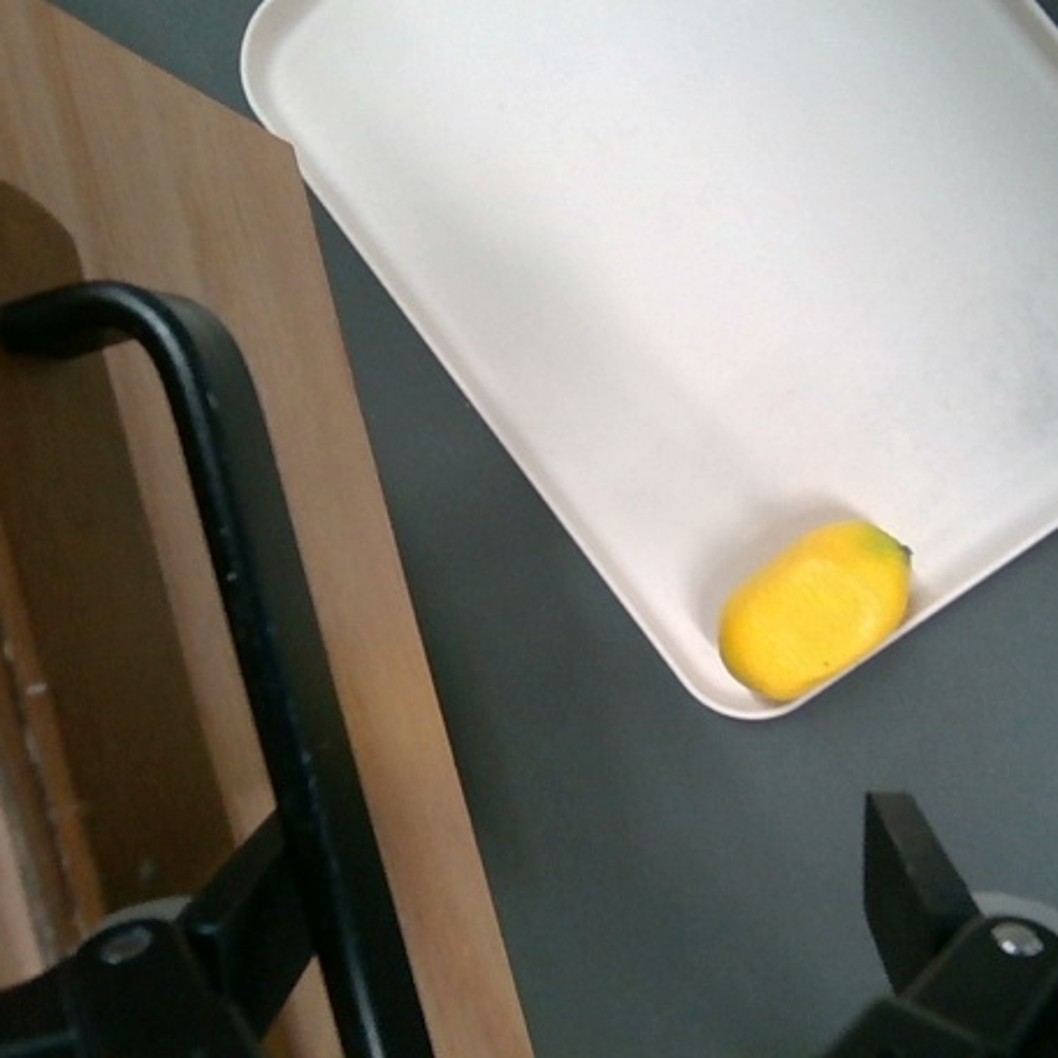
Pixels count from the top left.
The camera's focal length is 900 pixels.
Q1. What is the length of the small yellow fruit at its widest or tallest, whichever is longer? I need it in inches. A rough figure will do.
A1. 3

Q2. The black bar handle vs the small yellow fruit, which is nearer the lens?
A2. black bar handle

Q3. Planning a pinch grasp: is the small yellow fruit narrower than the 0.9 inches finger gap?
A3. No.

